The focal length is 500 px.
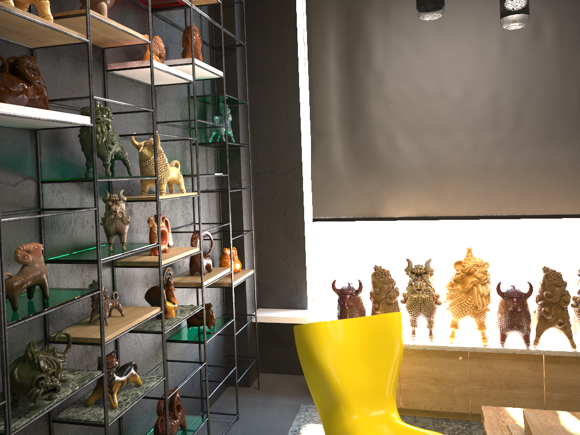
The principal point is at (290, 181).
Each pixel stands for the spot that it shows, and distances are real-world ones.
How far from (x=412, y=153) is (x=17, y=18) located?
297cm

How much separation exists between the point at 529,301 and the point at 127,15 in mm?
3646

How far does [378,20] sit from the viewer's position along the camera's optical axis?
399 cm

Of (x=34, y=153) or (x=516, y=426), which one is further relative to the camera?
(x=516, y=426)

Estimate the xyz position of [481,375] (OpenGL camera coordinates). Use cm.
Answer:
(127, -128, -331)

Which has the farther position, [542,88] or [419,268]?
[542,88]

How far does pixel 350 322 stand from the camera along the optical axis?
2876mm

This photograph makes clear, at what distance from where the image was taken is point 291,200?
4.22 metres

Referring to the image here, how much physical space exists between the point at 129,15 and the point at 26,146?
44.4 inches

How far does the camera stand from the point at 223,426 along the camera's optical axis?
3433mm

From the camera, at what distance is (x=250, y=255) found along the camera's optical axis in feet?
13.7

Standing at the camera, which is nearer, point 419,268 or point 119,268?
point 119,268

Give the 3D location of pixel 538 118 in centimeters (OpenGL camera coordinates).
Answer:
(186, 47, -376)

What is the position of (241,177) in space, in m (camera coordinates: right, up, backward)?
(-0.39, 0.03, -4.01)

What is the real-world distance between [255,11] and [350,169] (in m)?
1.57

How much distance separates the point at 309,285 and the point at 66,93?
2679 millimetres

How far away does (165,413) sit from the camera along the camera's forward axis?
9.13 feet

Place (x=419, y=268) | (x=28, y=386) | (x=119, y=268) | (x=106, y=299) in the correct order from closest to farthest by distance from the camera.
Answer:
(x=28, y=386) < (x=106, y=299) < (x=119, y=268) < (x=419, y=268)

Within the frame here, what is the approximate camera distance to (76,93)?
235 centimetres

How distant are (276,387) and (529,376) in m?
1.88

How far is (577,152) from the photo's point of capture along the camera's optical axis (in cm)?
369

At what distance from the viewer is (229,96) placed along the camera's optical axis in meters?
3.56

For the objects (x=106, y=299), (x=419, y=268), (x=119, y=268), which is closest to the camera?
(x=106, y=299)
